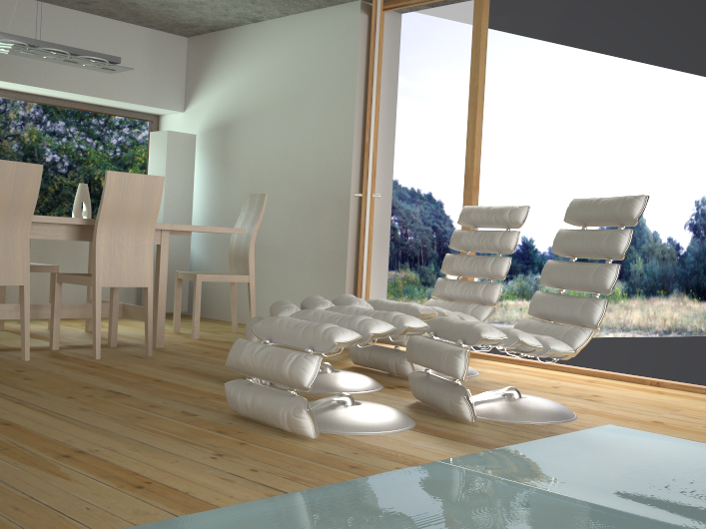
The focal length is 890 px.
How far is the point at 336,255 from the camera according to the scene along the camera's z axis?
648cm

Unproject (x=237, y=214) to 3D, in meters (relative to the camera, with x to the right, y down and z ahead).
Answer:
(-0.95, -0.42, 7.34)

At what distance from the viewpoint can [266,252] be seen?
23.2ft

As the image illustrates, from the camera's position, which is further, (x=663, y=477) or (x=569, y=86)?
(x=569, y=86)

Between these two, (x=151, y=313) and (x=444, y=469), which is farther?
(x=151, y=313)

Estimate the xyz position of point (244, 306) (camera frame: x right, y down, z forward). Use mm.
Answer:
(-883, 345, 7247)

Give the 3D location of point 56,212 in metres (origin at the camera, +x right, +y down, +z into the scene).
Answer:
(-2.51, -0.44, 7.62)

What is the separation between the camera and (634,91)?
496 centimetres

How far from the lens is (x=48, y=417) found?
3.27 m

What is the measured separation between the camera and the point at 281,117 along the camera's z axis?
6.97 m

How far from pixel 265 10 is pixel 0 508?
5.28 m

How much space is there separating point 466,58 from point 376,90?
17.4 metres

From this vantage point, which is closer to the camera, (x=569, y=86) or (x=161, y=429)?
(x=161, y=429)

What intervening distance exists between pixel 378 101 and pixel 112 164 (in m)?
2.77

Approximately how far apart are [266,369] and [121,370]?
152 cm

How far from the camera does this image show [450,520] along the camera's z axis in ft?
7.37

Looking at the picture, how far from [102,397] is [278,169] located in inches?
139

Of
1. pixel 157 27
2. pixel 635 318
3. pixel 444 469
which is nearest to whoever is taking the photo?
pixel 444 469

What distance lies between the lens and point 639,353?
4903 mm

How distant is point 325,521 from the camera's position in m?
2.20

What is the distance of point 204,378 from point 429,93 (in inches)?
718

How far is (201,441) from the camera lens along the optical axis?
118 inches

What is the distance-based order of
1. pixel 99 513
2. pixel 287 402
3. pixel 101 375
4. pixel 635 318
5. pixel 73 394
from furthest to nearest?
1. pixel 635 318
2. pixel 101 375
3. pixel 73 394
4. pixel 287 402
5. pixel 99 513
